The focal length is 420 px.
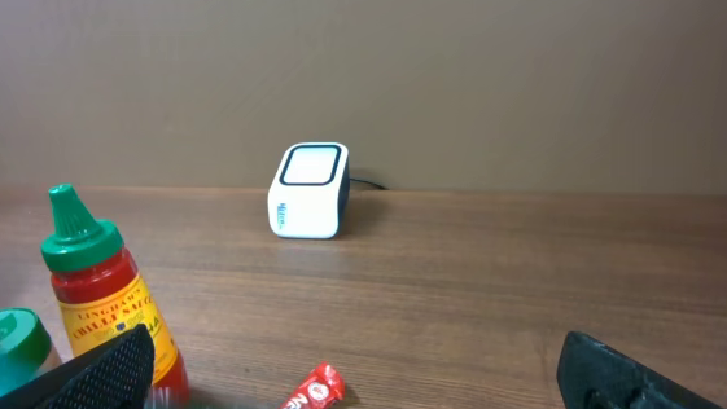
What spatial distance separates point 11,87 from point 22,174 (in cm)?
17.0

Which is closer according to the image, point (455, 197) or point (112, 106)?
point (455, 197)

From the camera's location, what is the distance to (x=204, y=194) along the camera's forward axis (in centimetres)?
68.0

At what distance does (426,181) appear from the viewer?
2.094ft

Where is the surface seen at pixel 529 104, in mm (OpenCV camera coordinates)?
(221, -134, 561)

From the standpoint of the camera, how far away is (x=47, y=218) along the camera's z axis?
0.638 metres

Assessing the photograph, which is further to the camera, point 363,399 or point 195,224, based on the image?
point 195,224

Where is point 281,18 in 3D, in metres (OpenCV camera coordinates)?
(-0.112, -0.256, 0.569)

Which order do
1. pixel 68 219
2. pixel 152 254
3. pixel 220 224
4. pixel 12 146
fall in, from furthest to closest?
pixel 12 146
pixel 220 224
pixel 152 254
pixel 68 219

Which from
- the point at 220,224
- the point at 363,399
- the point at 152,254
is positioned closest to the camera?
the point at 363,399

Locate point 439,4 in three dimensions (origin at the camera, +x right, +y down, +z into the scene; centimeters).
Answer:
(9.7, -25.3, 52.6)

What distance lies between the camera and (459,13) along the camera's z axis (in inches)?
20.74

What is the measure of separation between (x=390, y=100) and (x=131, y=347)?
0.543m

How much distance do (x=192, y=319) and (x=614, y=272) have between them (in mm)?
421

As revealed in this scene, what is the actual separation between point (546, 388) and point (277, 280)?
0.271 metres

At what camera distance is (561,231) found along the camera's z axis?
1.667 feet

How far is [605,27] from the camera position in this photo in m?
0.505

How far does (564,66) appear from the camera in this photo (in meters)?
0.532

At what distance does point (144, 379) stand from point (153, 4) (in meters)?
0.650

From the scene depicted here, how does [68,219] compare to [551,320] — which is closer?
[68,219]

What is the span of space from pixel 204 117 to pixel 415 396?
1.745 feet

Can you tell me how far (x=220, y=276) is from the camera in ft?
1.519

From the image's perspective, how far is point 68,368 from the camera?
0.233 ft
